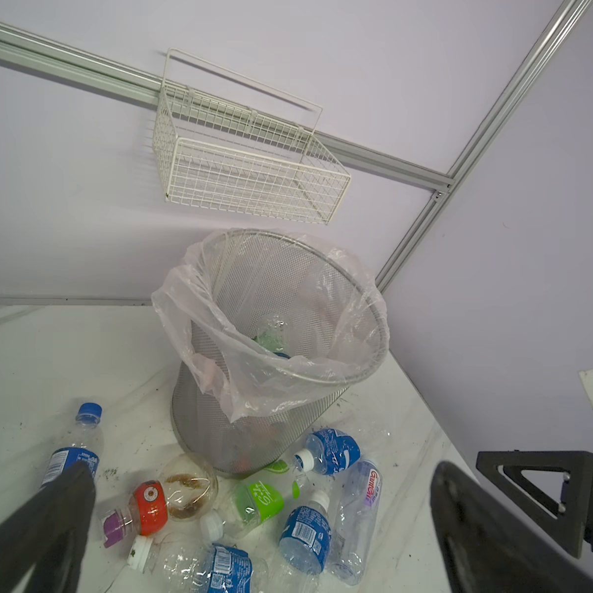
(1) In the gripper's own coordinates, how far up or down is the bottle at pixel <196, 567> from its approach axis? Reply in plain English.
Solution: The up/down move of the end effector in its own frame that lines it up with the bottle at pixel <196, 567> is 34.8 centimeters down.
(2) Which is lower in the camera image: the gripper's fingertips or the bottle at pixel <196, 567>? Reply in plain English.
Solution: In the camera image, the bottle at pixel <196, 567> appears lower than the gripper's fingertips.
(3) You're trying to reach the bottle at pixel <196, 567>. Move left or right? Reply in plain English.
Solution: The bottle at pixel <196, 567> is positioned to the gripper's left.
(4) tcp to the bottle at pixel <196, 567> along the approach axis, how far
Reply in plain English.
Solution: Measured along the approach axis, the fingertips are short of the bottle at pixel <196, 567> by 14.9 centimeters.
